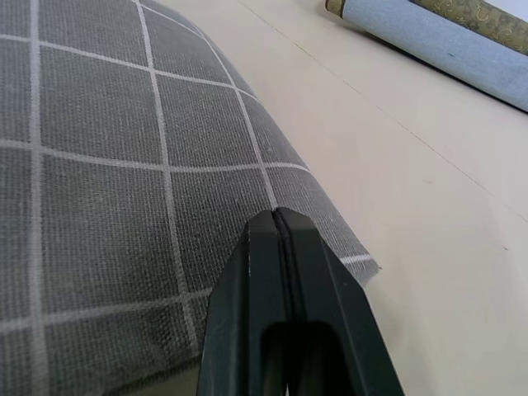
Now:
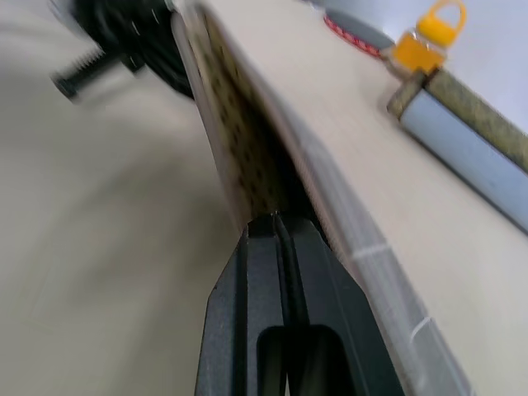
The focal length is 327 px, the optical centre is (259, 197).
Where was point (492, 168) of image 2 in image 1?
[448, 42]
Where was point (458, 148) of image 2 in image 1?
[409, 29]
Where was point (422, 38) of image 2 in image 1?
out of view
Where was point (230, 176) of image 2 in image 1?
out of view
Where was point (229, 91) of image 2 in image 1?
out of view
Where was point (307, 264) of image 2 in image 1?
on the gripper
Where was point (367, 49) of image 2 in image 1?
out of view
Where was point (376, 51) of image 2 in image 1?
out of view
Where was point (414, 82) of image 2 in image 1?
out of view
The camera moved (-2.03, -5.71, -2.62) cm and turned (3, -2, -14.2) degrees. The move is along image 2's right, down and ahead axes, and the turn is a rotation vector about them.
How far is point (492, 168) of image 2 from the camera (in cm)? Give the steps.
Match in image 1: (448, 42)
Lens distortion: small
Without the rotation = (448, 42) rotated by (-3, 2, 14.2) degrees = (490, 111)
Disparity in y = 111 - 168 = -57 px
Pixels from centre = 111 - 197 = -86 px
Depth = (focal length × move down - pixels from centre × move ahead) / disparity = (327 × (-5.71) - (-86) × (-2.62)) / (-57) = (-1867.17 - 225.32) / (-57) = -2092.49 / (-57) = 36.7 cm
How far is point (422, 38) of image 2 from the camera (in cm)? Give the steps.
Match in image 1: out of view, so can't triangulate
Estimated depth ≈ 49.2 cm
